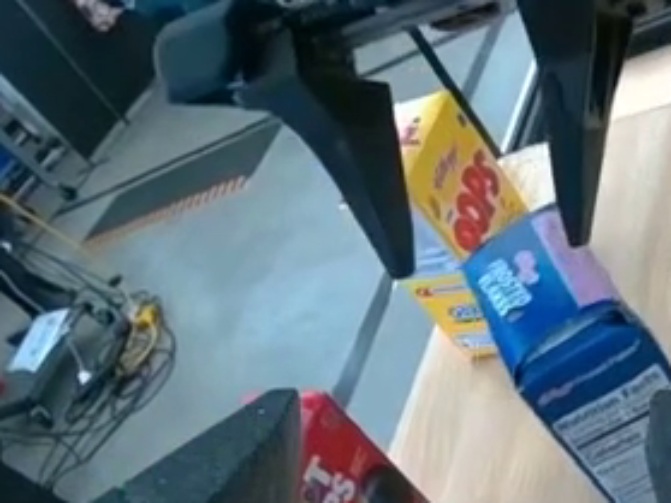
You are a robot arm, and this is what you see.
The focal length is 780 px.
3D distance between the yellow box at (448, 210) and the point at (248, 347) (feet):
7.1
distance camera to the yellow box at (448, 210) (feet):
1.2
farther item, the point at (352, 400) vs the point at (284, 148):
point at (284, 148)
